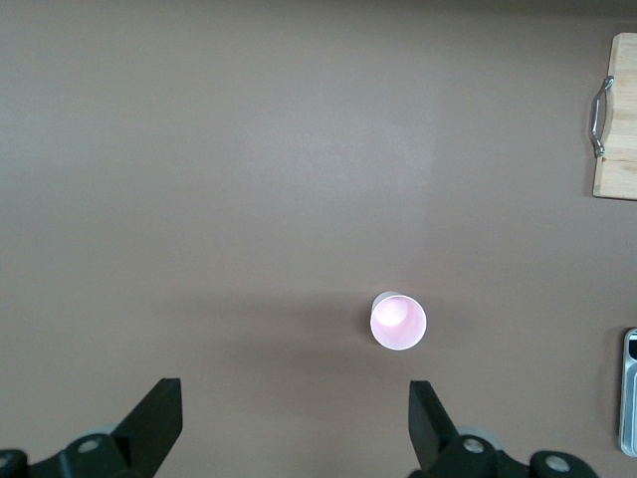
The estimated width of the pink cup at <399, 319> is 8.7 cm.
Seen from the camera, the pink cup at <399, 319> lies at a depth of 60.9 cm.
